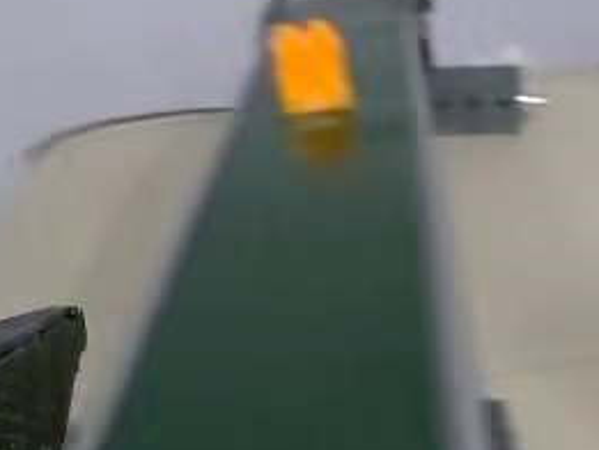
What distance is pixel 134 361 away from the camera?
8.86 inches

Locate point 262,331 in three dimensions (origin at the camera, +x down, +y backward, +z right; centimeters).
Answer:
(2.7, -23.0, -0.9)

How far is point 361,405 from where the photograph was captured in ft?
0.64

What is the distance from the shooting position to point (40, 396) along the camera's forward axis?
0.09 meters

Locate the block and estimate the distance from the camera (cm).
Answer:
(310,67), 42.5 cm

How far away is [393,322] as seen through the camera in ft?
0.74

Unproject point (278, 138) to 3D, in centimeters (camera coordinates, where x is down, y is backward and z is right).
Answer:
(-3.5, -37.2, -0.8)

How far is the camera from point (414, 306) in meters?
0.23

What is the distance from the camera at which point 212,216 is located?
0.30 metres

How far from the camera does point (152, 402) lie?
20.8cm

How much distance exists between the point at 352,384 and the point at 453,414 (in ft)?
0.08

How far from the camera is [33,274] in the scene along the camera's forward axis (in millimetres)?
486
